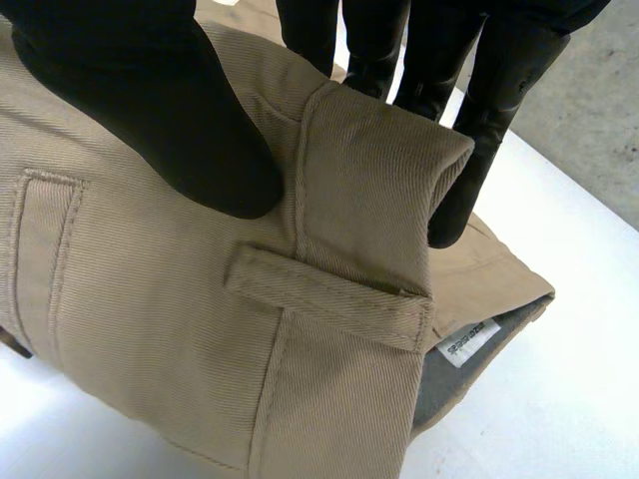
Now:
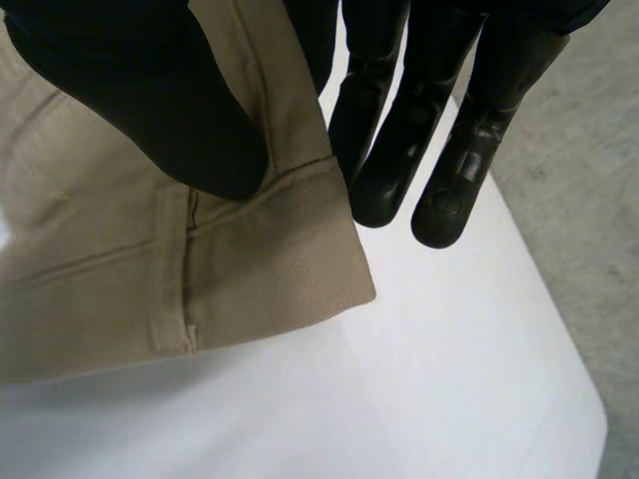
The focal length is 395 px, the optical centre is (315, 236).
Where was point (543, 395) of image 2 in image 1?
out of view
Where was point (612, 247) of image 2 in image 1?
out of view
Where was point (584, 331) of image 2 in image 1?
out of view
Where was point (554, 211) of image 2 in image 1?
out of view
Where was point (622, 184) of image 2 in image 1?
out of view
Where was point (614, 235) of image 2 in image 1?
out of view
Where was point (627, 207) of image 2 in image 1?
out of view
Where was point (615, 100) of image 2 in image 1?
out of view
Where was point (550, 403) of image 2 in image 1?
out of view
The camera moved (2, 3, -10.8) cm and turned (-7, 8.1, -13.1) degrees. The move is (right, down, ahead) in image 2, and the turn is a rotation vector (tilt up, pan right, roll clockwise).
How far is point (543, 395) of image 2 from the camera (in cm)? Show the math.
Match in image 1: out of view, so can't triangulate
Estimated depth ≈ 54.5 cm
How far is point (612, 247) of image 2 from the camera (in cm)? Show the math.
Match in image 1: out of view, so can't triangulate
Estimated depth ≈ 63.8 cm
